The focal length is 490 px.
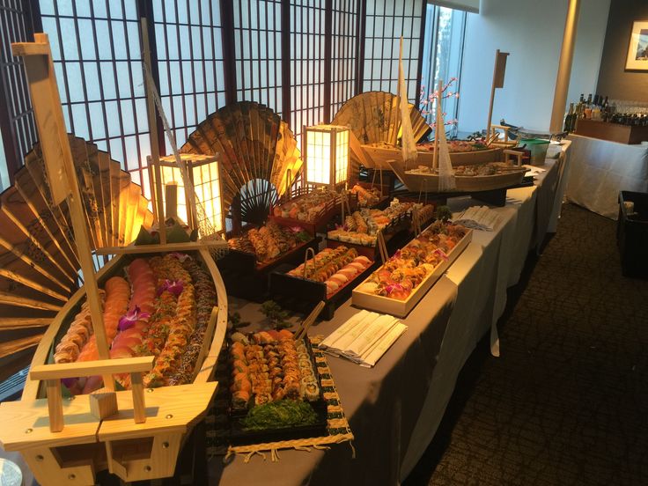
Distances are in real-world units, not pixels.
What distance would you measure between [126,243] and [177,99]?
176 centimetres

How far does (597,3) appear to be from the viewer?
25.6ft

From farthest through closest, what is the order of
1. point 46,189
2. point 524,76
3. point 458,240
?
point 524,76 > point 458,240 > point 46,189

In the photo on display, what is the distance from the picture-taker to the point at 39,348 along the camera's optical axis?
54.5 inches

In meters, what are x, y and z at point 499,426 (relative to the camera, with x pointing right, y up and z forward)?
(1.01, -1.05, 2.78)

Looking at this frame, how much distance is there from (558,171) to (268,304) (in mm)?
4772

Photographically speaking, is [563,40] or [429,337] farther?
[563,40]

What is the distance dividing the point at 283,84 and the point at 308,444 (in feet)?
13.1

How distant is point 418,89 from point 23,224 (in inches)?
232

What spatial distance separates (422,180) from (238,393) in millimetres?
2429

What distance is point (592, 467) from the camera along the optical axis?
2.51 m

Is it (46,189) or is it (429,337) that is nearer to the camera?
(46,189)

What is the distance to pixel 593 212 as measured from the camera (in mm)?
6902

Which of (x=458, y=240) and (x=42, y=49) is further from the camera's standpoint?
(x=458, y=240)

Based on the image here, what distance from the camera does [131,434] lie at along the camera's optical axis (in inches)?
38.8

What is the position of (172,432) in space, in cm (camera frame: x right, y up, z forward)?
(-32, -40, 101)

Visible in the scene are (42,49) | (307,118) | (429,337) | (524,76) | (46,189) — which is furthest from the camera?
(524,76)

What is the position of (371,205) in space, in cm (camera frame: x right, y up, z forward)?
(33, 26, 342)

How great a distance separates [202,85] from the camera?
385 centimetres

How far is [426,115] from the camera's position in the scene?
387 inches

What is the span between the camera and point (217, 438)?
1407 millimetres

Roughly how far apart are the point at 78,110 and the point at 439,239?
7.73ft

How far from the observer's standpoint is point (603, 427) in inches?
110
